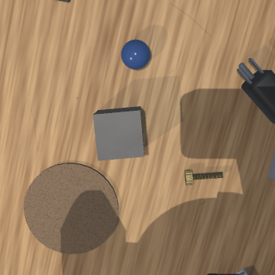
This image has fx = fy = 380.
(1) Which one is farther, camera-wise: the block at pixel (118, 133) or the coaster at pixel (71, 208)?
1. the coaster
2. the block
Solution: 1.
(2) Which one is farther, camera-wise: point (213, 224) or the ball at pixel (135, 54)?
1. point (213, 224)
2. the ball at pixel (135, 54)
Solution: 1.
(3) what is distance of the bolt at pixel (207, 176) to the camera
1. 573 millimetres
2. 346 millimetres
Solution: 2.
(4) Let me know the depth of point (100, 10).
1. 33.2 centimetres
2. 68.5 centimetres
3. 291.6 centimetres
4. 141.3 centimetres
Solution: 1.
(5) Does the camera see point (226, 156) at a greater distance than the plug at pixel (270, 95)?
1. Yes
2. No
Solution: 1.
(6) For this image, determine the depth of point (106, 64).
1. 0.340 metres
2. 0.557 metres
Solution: 1.
